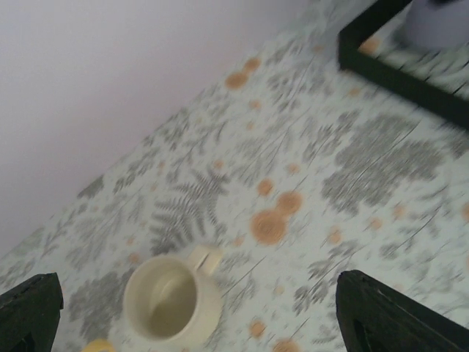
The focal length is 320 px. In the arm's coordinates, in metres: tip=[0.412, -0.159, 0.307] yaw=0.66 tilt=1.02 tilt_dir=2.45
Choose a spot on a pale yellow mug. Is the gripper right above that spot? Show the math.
Pale yellow mug: at (172, 296)
Spot straight below the gripper: (295, 344)
Error right in the image ≈ -0.141 m
Error up in the image ≈ 0.058 m
Image right, in the arm's axes = (cos(yaw), sin(yaw)) = (cos(0.66), sin(0.66)) = (0.790, 0.613)
Image up, in the arm's axes = (-sin(yaw), cos(yaw)) = (-0.613, 0.790)
Move = error right × image right + error up × image up = -0.141 × (0.790, 0.613) + 0.058 × (-0.613, 0.790) = (-0.147, -0.041) m
New position = tip + move = (0.412, -0.159) + (-0.147, -0.041) = (0.265, -0.200) m
Distance to move = √((-0.147)² + (-0.041)²) = 0.153 m
Lined up (within 0.02 m)? 0.153 ≥ 0.02, so no
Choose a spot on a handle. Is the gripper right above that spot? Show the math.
Handle: at (198, 257)
Spot straight below the gripper: (295, 344)
Error right in the image ≈ -0.082 m
Error up in the image ≈ 0.085 m
Image right, in the arm's axes = (cos(yaw), sin(yaw)) = (cos(0.66), sin(0.66)) = (0.790, 0.613)
Image up, in the arm's axes = (-sin(yaw), cos(yaw)) = (-0.613, 0.790)
Move = error right × image right + error up × image up = -0.082 × (0.790, 0.613) + 0.085 × (-0.613, 0.790) = (-0.117, 0.017) m
New position = tip + move = (0.412, -0.159) + (-0.117, 0.017) = (0.295, -0.142) m
Distance to move = √((-0.117)² + 0.017²) = 0.118 m
Lined up (within 0.02 m)? 0.118 ≥ 0.02, so no
